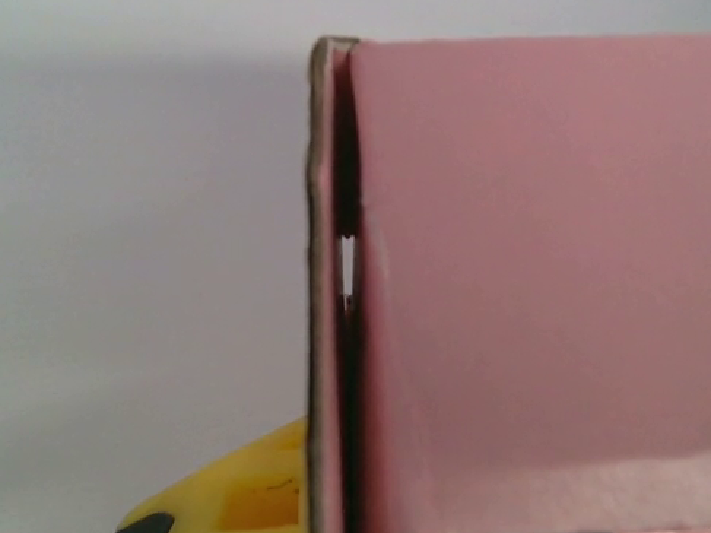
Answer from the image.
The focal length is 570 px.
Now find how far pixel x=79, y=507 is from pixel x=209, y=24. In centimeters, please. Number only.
23.6
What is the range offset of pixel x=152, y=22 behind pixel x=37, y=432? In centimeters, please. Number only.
9.3
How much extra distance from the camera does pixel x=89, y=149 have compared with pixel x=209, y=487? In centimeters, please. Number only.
17.0
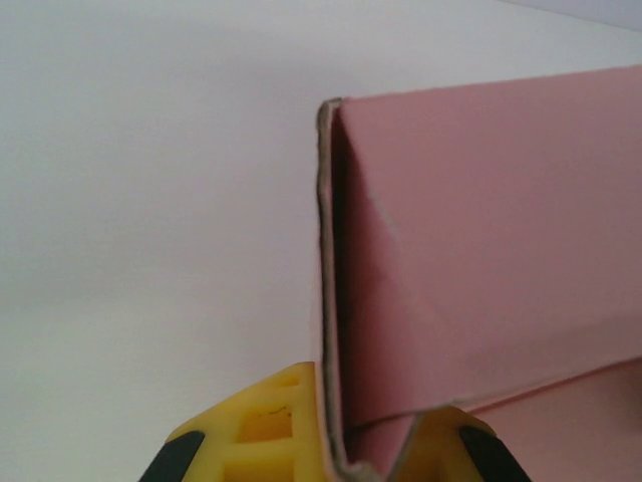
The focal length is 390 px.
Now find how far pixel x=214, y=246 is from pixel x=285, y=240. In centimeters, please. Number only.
4.7
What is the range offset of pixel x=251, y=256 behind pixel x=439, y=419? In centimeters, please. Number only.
19.2
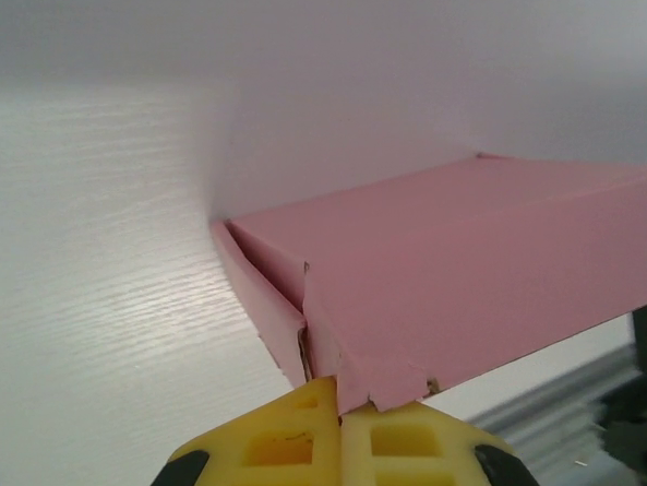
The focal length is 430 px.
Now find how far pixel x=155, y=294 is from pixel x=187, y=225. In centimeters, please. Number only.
3.3
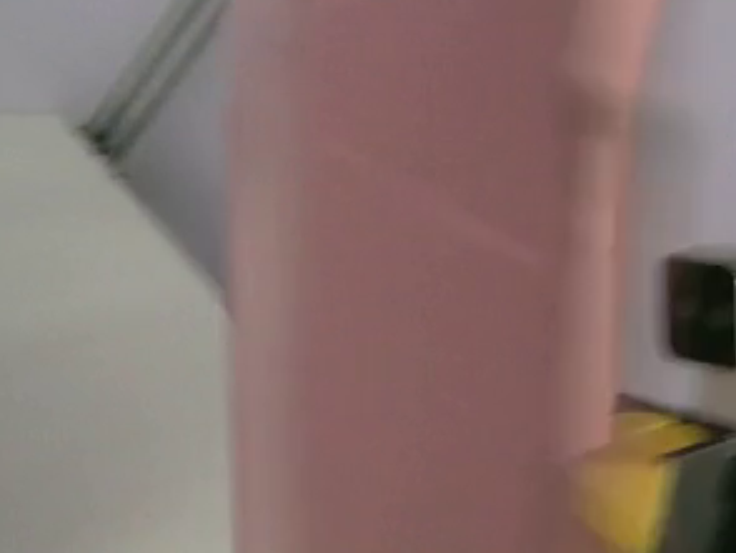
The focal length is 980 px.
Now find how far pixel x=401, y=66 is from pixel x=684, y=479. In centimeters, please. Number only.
26.4
